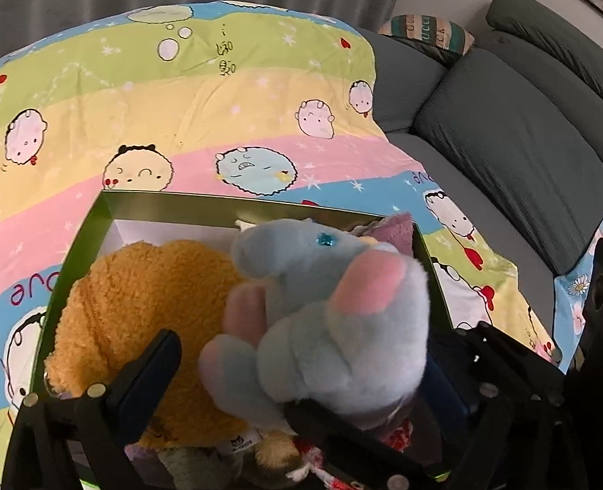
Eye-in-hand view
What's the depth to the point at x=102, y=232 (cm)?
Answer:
17.3 centimetres
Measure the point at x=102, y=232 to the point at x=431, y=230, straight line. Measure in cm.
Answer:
37.2 centimetres
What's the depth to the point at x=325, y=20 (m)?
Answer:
0.392 metres
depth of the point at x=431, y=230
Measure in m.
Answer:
0.343 metres
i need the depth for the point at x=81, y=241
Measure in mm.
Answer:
143 millimetres
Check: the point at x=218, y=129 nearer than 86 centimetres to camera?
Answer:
yes
